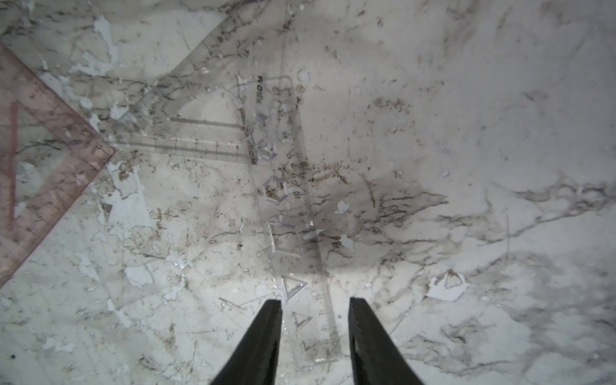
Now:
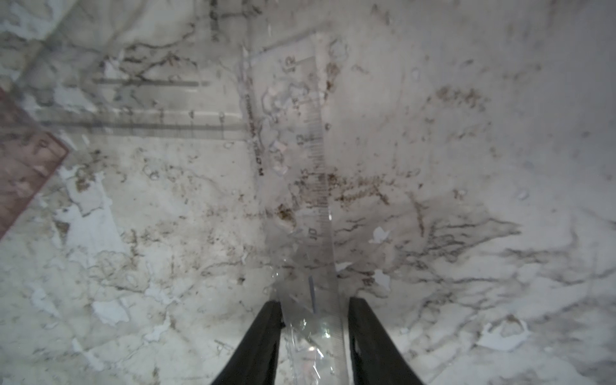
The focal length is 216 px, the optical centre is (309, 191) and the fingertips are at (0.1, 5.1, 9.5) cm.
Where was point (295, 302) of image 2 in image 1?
[282, 263]
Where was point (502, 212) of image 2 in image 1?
[431, 187]
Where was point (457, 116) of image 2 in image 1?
[390, 118]
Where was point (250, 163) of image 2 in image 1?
[245, 155]
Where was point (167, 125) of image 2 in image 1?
[185, 130]
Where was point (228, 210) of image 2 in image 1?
[229, 191]
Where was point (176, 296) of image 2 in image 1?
[189, 261]
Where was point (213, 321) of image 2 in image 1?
[218, 281]
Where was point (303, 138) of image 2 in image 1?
[284, 137]
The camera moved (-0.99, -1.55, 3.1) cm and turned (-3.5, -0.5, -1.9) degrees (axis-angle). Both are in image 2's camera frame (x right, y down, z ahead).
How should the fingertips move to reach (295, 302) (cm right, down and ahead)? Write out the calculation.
Same point in image 1: (282, 263)
Lens distortion: small
Corrected for the turn = (282, 263) rotated by (3.5, 0.5, 1.9) degrees = (282, 248)
Shift in y = 248 - 302 = -54 px
Pixels from centre = 248 - 191 = 57 px
Depth = (focal length * move down - pixels from centre * move ahead) / shift = (216 * (-1.55) - 57 * 3.1) / (-54) = (-334.8 - 176.7) / (-54) = -511.5 / (-54) = 9.5 cm
Right of the camera ~ -0.6 cm
Down from the camera ~ 4.6 cm
Offset = (right, down, depth) - fingertips = (-0.6, 4.6, 9.5) - (0.1, 5.1, 9.5) = (-0.7, -0.5, 0.0) cm
Would the fingertips close on that exact spot? yes
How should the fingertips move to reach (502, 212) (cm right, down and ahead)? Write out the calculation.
Same point in image 1: (431, 187)
Lens distortion: small
Corrected for the turn = (431, 187) rotated by (3.5, 0.5, 1.9) degrees = (434, 178)
Shift in x = 434 - 502 = -68 px
Pixels from centre = 434 - 309 = 125 px
Depth = (focal length * move right - pixels from centre * move ahead) / shift = (216 * (-0.99) - 125 * 3.1) / (-68) = (-213.84 - 387.5) / (-68) = -601.34 / (-68) = 8.8 cm
Right of the camera = (x - centre x) * depth / focal length = (502 - 309) * 8.8 / 216 = 7.9 cm
Down from the camera = (y - centre y) * depth / focal length = (212 - 191) * 8.8 / 216 = 0.9 cm
Offset = (right, down, depth) - fingertips = (7.9, 0.9, 8.8) - (0.1, 5.1, 9.5) = (7.8, -4.2, -0.7) cm
Would the fingertips close on that exact spot? no
